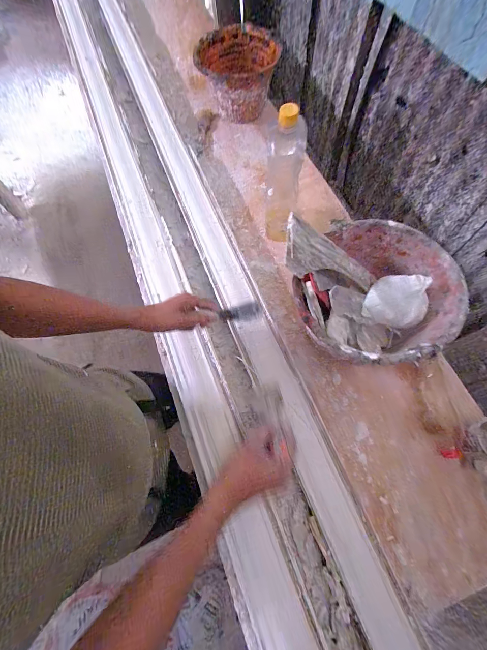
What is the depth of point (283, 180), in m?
0.621
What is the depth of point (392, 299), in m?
0.498
